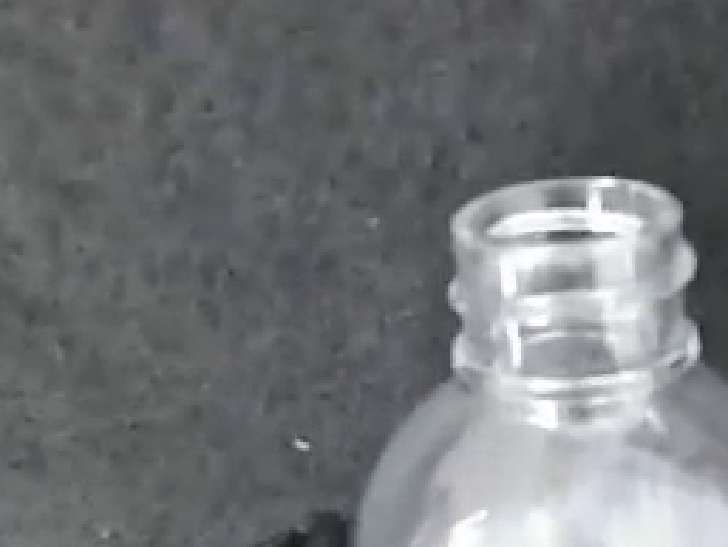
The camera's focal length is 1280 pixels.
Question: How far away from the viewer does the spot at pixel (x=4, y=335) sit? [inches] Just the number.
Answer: 5.1

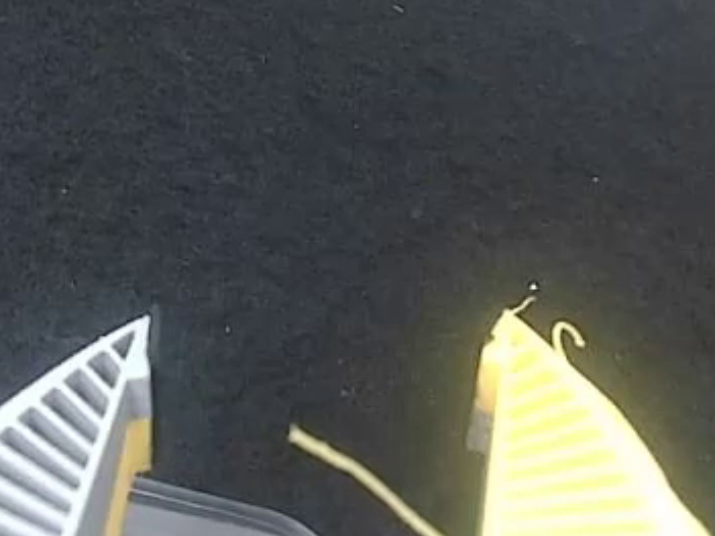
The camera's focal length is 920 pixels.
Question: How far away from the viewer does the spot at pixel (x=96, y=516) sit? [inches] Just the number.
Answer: 3.9

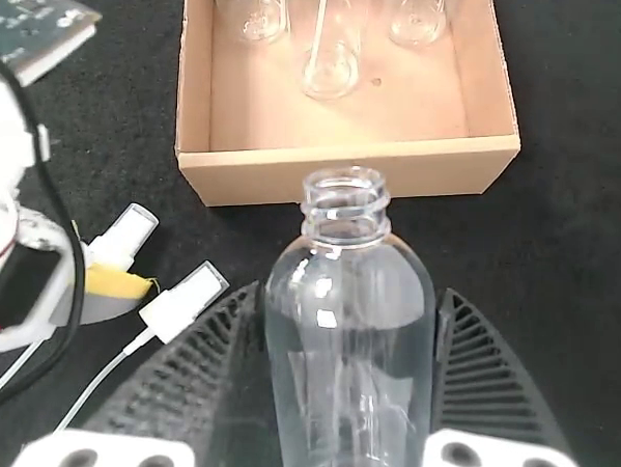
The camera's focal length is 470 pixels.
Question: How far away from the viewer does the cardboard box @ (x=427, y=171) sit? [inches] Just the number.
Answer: 9.6

